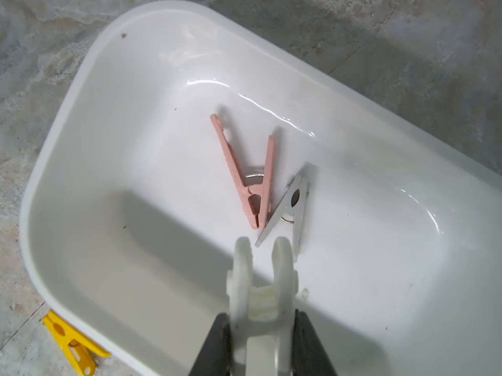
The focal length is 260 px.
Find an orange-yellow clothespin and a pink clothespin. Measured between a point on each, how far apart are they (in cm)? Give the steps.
Orange-yellow clothespin: pixel (73, 342), depth: about 19.7 cm
Pink clothespin: pixel (258, 189), depth: about 17.4 cm
Difference across the image: about 17.8 cm
Depth difference = 19.7 - 17.4 = 2.3 cm
Distance = sqrt(difference across the image^2 + depth difference^2) = sqrt(17.8^2 + 2.3^2) = 17.9 cm
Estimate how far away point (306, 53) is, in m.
0.18
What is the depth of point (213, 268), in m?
0.19
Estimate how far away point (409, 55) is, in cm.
17.7
